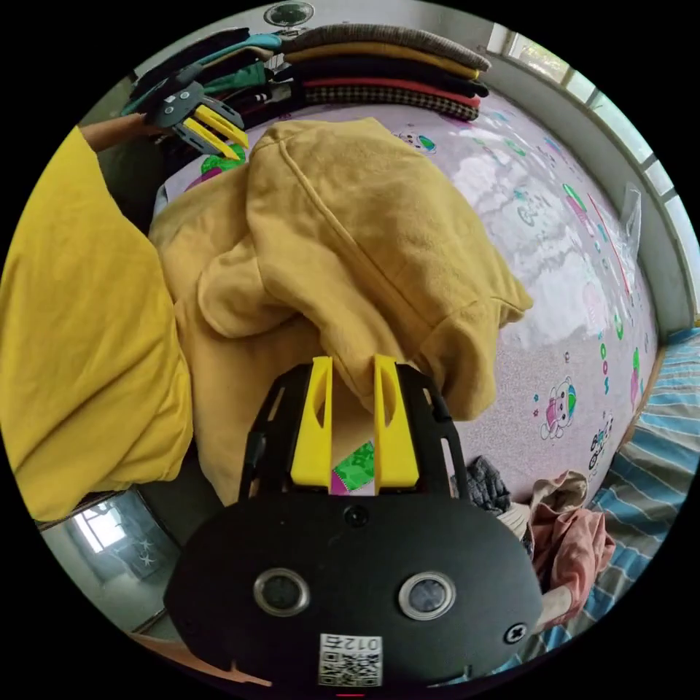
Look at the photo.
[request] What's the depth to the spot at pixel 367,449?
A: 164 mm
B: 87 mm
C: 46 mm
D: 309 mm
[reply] D
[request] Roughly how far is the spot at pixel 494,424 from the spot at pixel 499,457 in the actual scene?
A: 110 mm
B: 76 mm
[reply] B
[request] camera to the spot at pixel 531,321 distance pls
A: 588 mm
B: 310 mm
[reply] B
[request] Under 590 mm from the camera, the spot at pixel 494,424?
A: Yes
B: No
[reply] A
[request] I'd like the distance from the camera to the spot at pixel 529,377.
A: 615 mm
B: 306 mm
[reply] B
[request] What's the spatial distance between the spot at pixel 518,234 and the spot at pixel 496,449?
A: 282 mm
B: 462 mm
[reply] B
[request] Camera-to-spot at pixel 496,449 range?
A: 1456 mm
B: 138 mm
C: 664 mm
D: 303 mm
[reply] D
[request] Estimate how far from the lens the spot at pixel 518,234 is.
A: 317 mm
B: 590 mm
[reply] A
